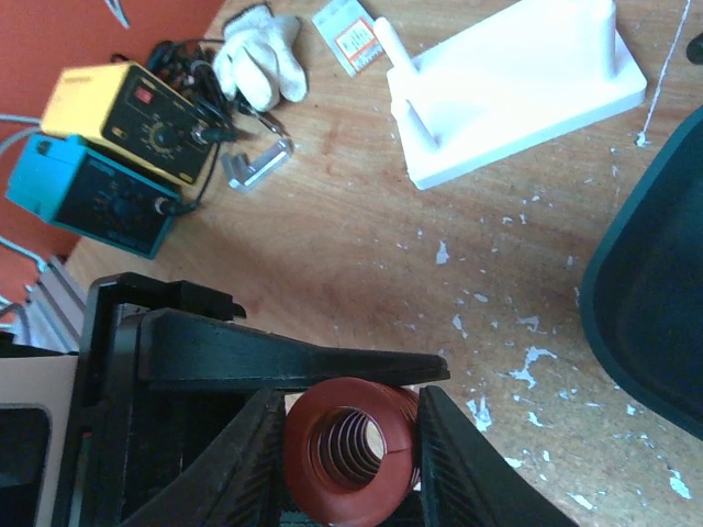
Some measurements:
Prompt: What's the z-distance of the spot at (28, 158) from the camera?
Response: About 46.4 centimeters from the camera.

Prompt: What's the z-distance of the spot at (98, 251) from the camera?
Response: About 55.1 centimeters from the camera.

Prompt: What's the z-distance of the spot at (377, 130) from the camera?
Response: About 37.8 centimeters from the camera.

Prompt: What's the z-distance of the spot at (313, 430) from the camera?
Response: About 9.2 centimeters from the camera.

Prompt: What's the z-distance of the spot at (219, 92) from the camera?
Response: About 47.5 centimeters from the camera.

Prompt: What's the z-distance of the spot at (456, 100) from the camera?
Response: About 32.6 centimeters from the camera.

